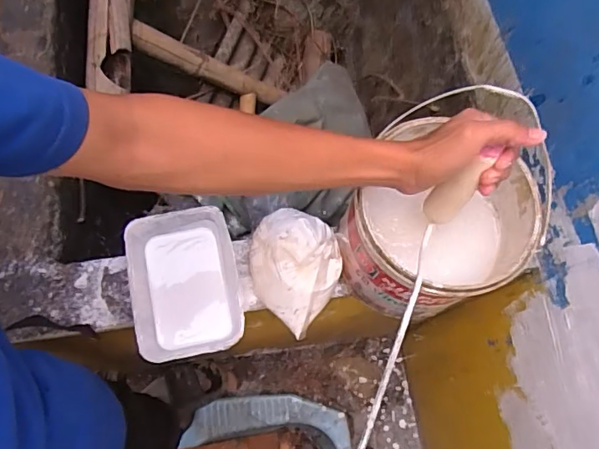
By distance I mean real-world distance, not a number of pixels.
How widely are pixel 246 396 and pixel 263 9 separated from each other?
3.173ft

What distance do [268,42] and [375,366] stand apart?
0.893m

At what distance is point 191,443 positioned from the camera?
3.962 feet

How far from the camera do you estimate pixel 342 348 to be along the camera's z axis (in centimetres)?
131.5

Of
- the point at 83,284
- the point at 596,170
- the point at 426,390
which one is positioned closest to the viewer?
the point at 596,170

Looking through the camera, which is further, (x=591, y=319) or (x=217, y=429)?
(x=217, y=429)

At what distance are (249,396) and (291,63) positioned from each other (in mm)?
913

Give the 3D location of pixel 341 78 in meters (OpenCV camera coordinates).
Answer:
(0.098, -0.347, 1.229)

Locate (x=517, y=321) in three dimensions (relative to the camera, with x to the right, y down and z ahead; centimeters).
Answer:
(31.3, 14.0, 75.7)

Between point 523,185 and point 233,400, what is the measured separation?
0.947 metres

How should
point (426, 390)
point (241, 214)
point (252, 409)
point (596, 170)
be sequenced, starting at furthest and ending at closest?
1. point (252, 409)
2. point (426, 390)
3. point (241, 214)
4. point (596, 170)

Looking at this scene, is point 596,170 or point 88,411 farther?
point 596,170

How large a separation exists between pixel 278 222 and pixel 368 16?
771 millimetres

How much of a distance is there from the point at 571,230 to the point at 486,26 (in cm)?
31.2

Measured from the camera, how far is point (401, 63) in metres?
1.088

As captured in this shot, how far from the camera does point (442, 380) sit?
3.487 feet

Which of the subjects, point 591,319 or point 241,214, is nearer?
point 591,319

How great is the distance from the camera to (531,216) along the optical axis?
0.536 m

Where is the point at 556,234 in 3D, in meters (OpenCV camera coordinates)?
(0.311, 0.012, 0.640)

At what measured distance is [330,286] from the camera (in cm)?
62.7

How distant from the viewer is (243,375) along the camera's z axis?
1278 mm

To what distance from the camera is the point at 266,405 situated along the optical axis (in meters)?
1.268

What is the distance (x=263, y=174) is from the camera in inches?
15.99
